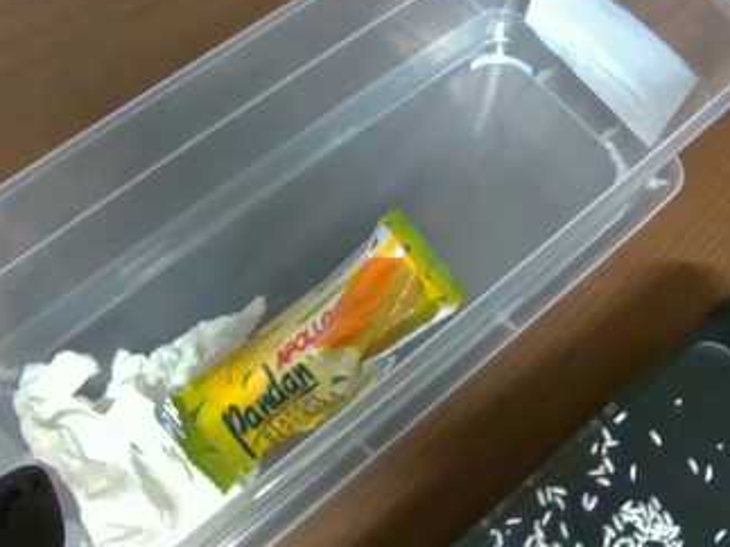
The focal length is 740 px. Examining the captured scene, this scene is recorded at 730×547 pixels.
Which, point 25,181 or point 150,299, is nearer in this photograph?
point 25,181

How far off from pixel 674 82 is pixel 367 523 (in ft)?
0.75

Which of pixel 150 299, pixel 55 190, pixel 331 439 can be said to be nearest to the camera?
pixel 331 439

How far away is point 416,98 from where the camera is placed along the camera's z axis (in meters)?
0.37

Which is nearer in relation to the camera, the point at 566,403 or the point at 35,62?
the point at 566,403

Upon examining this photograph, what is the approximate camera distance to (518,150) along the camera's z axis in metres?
0.36

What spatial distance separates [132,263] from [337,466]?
12.7 cm

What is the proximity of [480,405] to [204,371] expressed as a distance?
0.12m

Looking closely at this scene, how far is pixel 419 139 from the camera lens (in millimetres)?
367

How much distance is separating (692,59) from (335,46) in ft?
0.48

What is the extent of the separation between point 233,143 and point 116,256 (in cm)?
7.1

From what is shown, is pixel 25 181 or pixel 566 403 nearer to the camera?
pixel 25 181

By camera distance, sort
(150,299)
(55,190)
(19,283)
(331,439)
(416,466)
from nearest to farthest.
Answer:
(331,439) < (55,190) < (19,283) < (416,466) < (150,299)

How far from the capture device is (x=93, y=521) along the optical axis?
0.28 m

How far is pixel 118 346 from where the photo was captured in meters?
0.33

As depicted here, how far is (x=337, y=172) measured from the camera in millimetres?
360

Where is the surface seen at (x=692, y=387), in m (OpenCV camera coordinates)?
(0.143, 0.050, 0.312)

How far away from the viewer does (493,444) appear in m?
0.31

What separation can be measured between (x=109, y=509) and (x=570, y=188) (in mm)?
247

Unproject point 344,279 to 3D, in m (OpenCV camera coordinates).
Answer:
(-0.008, 0.002, 0.309)

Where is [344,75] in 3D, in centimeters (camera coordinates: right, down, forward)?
(-0.8, -8.7, 32.4)

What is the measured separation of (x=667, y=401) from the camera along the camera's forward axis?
0.31m

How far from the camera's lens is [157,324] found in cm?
33.1
